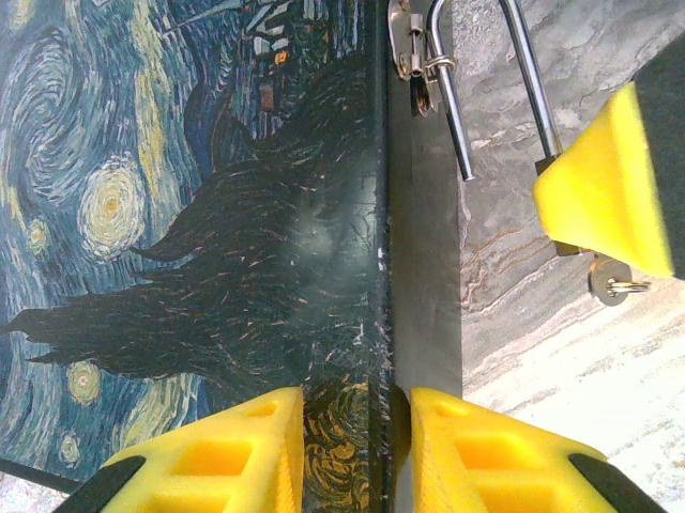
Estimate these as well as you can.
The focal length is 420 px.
the spot at pixel [177, 297] depth from viewpoint (millimeters) = 113
closest to lens, the spot at pixel [36, 351] or the spot at pixel [328, 283] = spot at pixel [328, 283]
distance camera to the painted box at [161, 235] (millimeters) = 117
true distance the painted box at [161, 235] to the spot at pixel [36, 351] (millimeters) = 70
camera-nearest of the spot at pixel [233, 118] and the spot at pixel [626, 230] = spot at pixel [626, 230]
